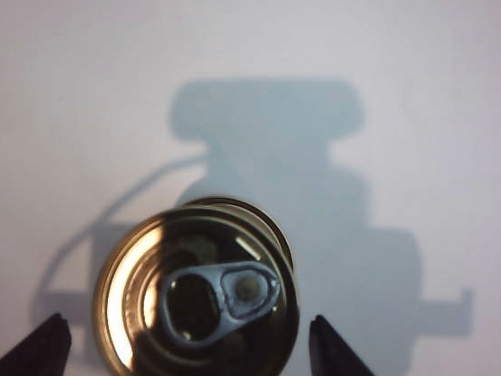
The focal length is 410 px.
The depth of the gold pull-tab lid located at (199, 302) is 11 cm.
